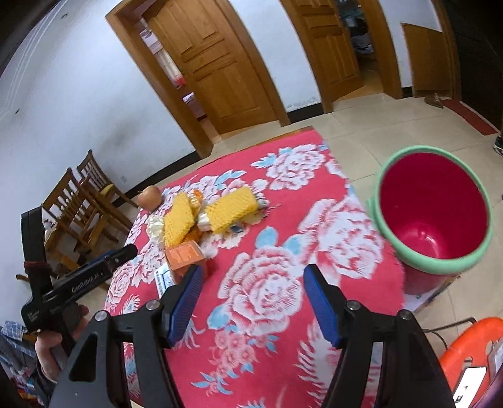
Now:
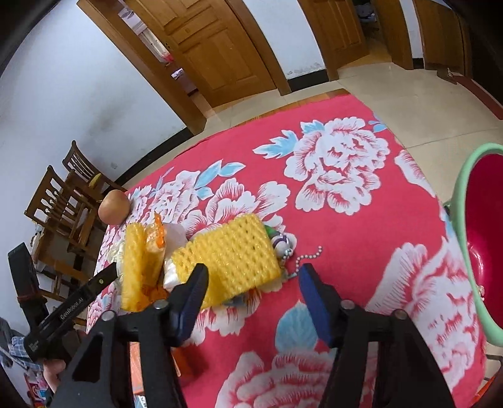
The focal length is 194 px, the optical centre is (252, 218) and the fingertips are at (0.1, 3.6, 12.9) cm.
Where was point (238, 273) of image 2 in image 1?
[239, 211]
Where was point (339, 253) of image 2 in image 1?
[288, 204]
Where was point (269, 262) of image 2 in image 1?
[253, 202]
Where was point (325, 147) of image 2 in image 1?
[290, 161]
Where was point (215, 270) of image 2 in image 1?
[228, 212]
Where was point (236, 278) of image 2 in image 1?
[238, 213]
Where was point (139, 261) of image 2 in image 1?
[185, 213]
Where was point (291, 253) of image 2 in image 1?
[265, 206]
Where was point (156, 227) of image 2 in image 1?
[196, 196]
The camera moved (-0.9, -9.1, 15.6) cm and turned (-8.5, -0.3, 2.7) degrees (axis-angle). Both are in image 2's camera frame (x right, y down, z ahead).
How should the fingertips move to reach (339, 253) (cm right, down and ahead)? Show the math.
Match in image 1: (288, 204)
Lens distortion: small
Without the rotation = (288, 204) rotated by (8.5, 0.3, -2.7) degrees = (288, 173)
Shift in y = 173 - 253 = -80 px
Pixels from centre = 173 - 218 = -45 px
Depth = (focal length * move down - pixels from centre * move ahead) / shift = (194 * (-9.1) - (-45) * 15.6) / (-80) = (-1765.4 - (-702)) / (-80) = -1063.4 / (-80) = 13.3 cm
Right of the camera: about 6.6 cm
Down from the camera: about 2.7 cm
Offset = (right, down, depth) - fingertips = (6.6, 2.7, 13.3) - (0.1, 3.6, 12.9) = (6.5, -0.9, 0.4) cm
Between the fingers? no
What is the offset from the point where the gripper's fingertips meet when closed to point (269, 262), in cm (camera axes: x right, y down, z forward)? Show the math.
Match in image 1: (253, 202)
Lens distortion: small
Without the rotation = (253, 202) rotated by (8.5, 0.3, -2.7) degrees = (253, 172)
Shift in y = 172 - 262 = -90 px
Pixels from centre = 172 - 218 = -46 px
Depth = (focal length * move down - pixels from centre * move ahead) / shift = (194 * (-9.1) - (-46) * 15.6) / (-90) = (-1765.4 - (-717.6)) / (-90) = -1047.8 / (-90) = 11.6 cm
Right of the camera = (x - centre x) * depth / focal length = (269 - 252) * 11.6 / 194 = 1.0 cm
Down from the camera = (y - centre y) * depth / focal length = (262 - 218) * 11.6 / 194 = 2.6 cm
Offset = (right, down, depth) - fingertips = (1.0, 2.6, 11.6) - (0.1, 3.6, 12.9) = (0.9, -1.0, -1.3) cm
Between the fingers? maybe
